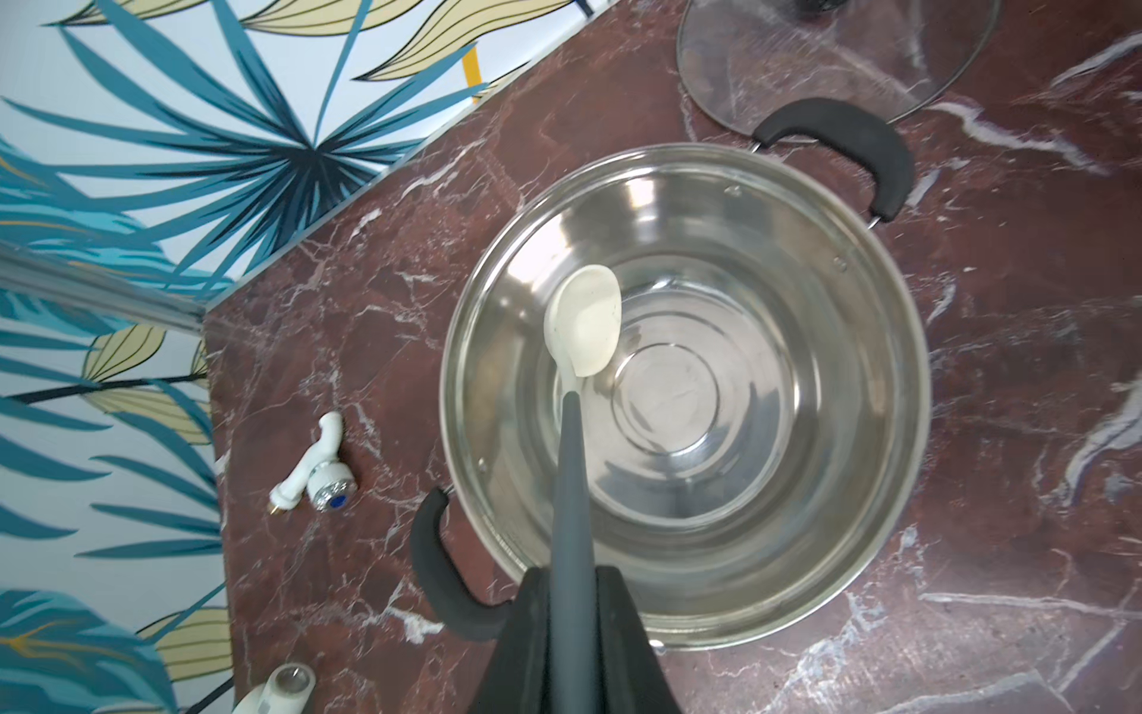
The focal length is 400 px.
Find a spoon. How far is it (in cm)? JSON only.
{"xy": [584, 308], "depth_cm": 29.5}
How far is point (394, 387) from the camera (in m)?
0.42
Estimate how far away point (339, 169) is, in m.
0.50
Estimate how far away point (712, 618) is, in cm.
19.8
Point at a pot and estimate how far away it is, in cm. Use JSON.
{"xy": [755, 405], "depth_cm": 30.7}
